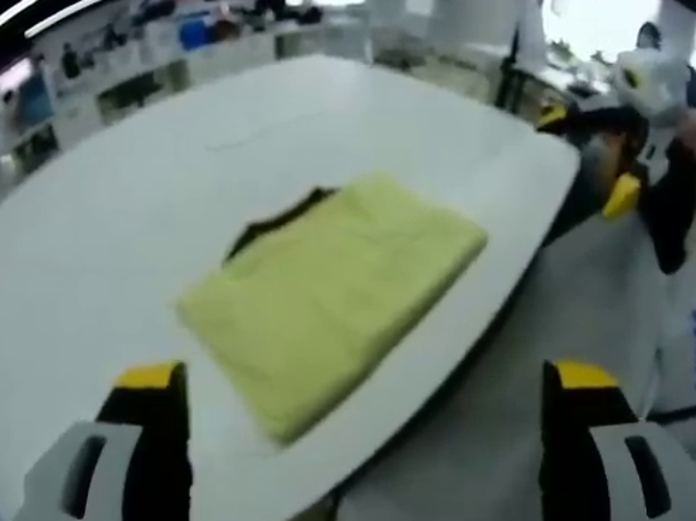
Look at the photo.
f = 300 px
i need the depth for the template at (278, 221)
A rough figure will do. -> ~40 cm
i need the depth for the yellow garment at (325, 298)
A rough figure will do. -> ~33 cm
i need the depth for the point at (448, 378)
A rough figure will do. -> ~27 cm
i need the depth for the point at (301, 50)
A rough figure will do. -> ~215 cm
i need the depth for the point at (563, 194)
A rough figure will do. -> ~48 cm
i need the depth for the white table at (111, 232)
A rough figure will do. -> ~40 cm
